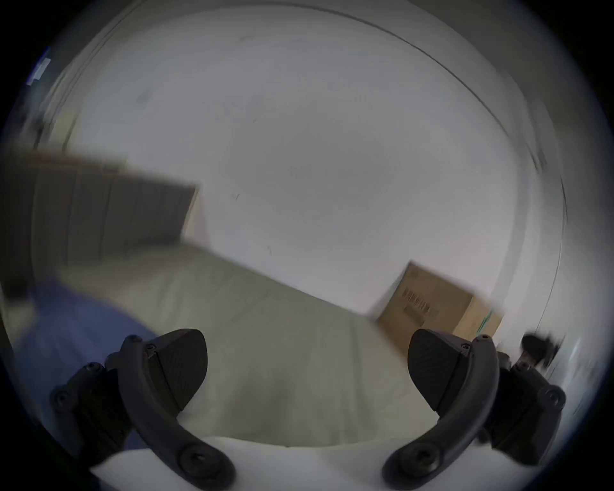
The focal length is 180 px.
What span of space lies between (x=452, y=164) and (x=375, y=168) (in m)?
0.73

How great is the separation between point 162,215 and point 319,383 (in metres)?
1.02

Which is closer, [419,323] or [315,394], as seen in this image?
[315,394]

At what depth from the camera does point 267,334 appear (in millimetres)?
588

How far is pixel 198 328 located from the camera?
0.43 metres

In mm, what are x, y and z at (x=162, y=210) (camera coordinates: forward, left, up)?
(725, 739, 183)

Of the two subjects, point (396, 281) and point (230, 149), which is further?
point (396, 281)

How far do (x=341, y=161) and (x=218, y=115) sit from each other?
0.90 m

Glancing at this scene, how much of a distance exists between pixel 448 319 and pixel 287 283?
946 mm

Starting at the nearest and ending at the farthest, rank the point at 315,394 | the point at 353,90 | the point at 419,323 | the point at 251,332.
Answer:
the point at 315,394, the point at 251,332, the point at 419,323, the point at 353,90

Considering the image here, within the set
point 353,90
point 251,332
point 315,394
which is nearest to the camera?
point 315,394

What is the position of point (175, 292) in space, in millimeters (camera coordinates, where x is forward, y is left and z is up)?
(515, 459, -163)

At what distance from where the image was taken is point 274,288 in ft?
3.31

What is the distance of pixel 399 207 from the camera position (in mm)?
1099

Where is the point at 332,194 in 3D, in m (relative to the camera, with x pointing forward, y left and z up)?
(1.070, -0.150, 0.317)

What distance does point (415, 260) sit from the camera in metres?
1.16

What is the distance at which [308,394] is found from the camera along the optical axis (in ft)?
1.29

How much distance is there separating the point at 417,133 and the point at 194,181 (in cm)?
160.7

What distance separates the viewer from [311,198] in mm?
1068

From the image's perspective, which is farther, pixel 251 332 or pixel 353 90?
pixel 353 90

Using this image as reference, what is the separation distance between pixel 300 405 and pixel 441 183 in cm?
153.9

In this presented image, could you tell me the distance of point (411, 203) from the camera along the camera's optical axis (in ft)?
3.60

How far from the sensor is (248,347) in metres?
0.47
